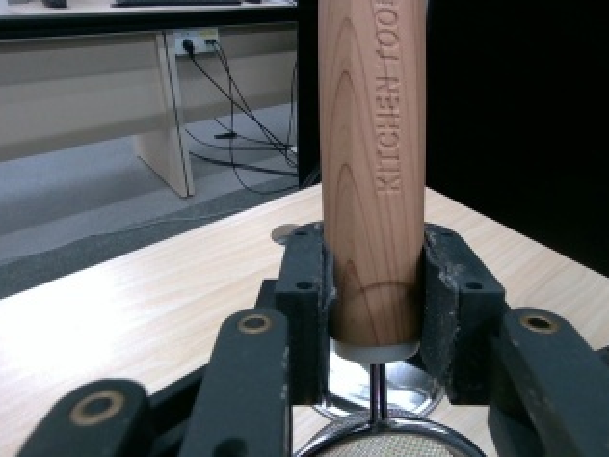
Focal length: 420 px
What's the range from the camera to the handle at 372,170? 90mm
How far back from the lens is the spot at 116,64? 1443mm
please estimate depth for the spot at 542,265 504mm
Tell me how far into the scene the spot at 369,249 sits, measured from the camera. 91mm
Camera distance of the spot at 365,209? 91mm
